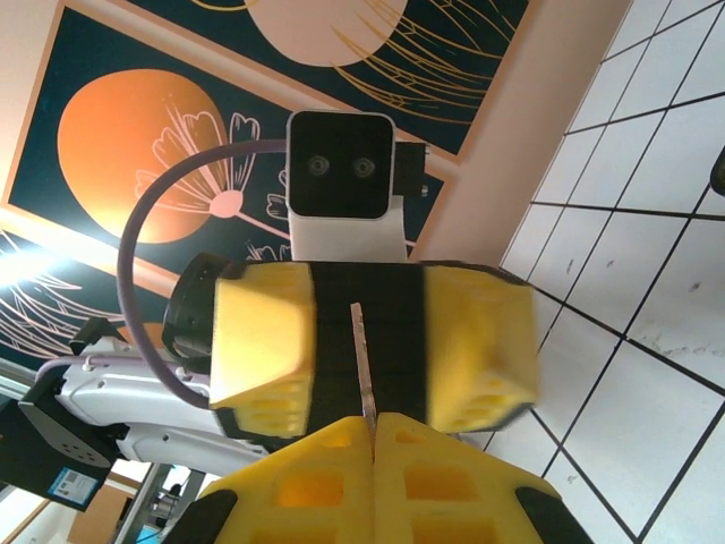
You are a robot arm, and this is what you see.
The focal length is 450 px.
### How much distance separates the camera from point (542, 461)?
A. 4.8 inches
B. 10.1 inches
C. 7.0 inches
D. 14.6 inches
D

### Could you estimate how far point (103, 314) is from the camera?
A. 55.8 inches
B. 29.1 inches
B

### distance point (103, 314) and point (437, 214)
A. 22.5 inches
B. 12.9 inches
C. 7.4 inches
A

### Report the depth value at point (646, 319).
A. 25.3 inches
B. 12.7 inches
B

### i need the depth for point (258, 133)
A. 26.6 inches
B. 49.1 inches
A

